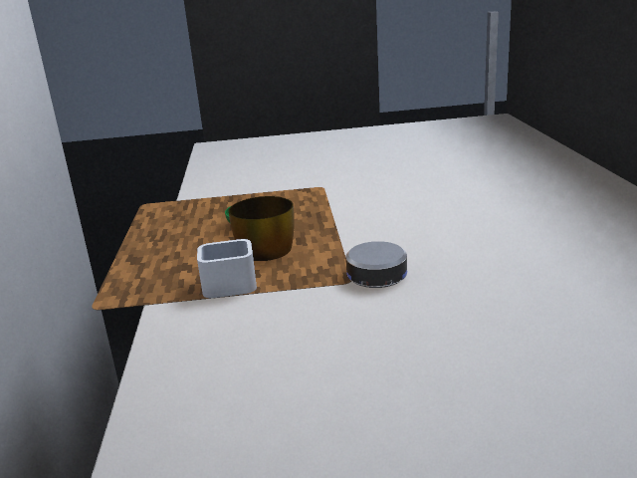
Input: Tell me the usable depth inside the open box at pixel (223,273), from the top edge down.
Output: 49mm.
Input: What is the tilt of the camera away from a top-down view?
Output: 66 degrees.
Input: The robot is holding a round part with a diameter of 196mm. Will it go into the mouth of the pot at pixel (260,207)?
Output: No.
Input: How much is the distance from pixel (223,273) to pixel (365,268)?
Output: 192mm.
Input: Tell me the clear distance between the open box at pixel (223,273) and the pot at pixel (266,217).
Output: 32mm.
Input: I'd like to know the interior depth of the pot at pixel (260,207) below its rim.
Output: 69mm.
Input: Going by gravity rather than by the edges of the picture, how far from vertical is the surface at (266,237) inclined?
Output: 5 degrees.
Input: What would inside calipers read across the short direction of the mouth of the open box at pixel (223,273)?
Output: 53mm.
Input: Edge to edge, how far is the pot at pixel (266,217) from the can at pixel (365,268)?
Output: 110mm.
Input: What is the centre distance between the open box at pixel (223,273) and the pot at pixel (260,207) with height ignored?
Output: 122mm.
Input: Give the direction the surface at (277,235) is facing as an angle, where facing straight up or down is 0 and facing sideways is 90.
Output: 84 degrees.
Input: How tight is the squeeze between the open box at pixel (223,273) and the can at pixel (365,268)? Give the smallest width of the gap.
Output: 128mm.
